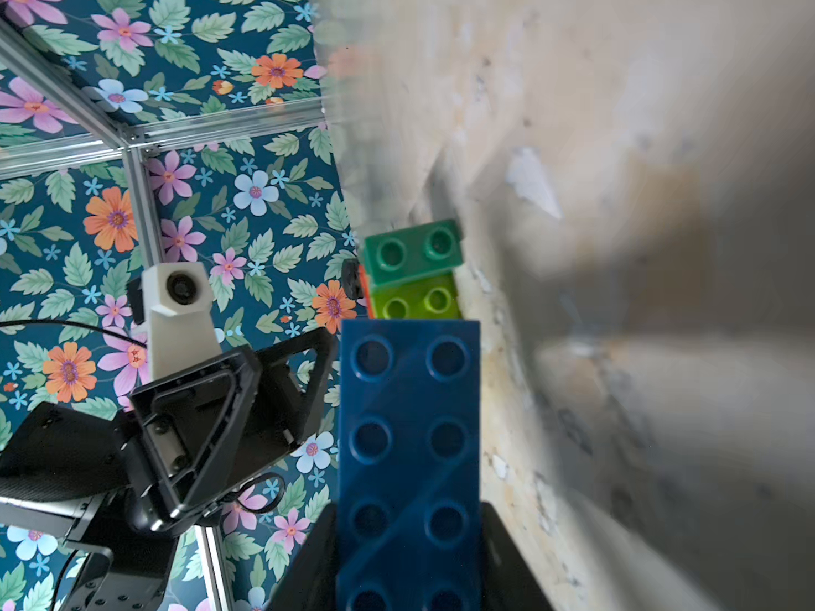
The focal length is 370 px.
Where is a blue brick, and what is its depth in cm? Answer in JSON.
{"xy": [408, 474], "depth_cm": 7.8}
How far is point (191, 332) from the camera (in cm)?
24.0
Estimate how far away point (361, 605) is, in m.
0.077
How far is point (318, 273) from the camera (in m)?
0.795
